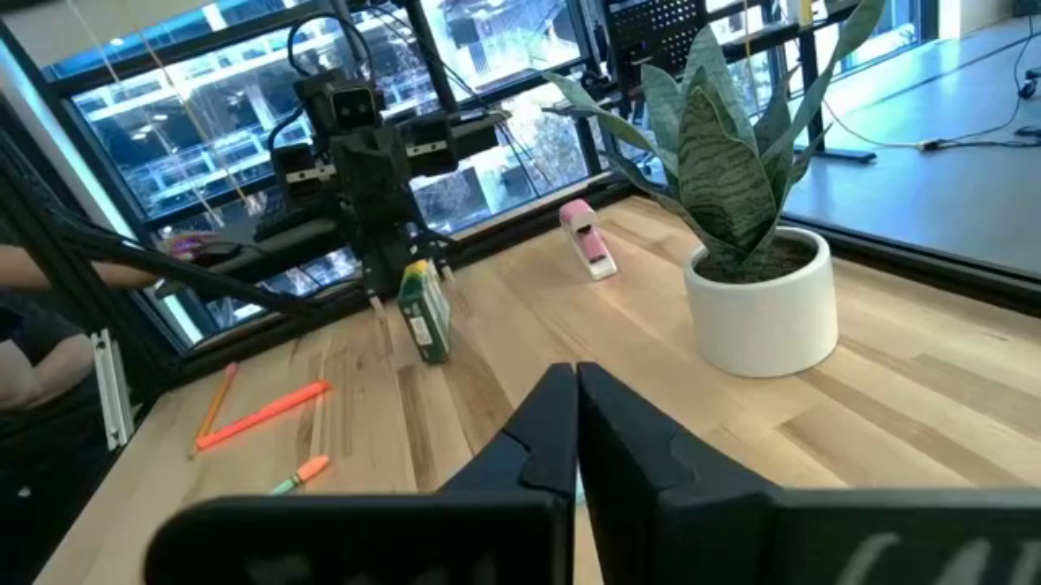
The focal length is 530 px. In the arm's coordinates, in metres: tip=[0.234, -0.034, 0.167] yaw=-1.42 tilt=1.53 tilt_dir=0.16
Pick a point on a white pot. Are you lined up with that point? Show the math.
White pot: pixel (765, 322)
Going straight down, the gripper lands: below the picture
Error right in the picture ≈ 0.108 m
Error up in the picture ≈ 0.215 m
Picture right, in the arm's axes = (cos(yaw), sin(yaw)) = (cos(-1.42), sin(-1.42)) = (0.150, -0.989)
Picture up, in the arm's axes = (-sin(yaw), cos(yaw)) = (0.989, 0.150)
Move = error right · picture right + error up · picture up = 0.108 · (0.150, -0.989) + 0.215 · (0.989, 0.150) = (0.229, -0.075) m
New position = tip + move = (0.234, -0.034) + (0.229, -0.075) = (0.463, -0.109) m
Length of the move = √(0.229² + (-0.075)²) = 0.241 m
Lined up (within 0.02 m)? 0.241 ≥ 0.02, so no
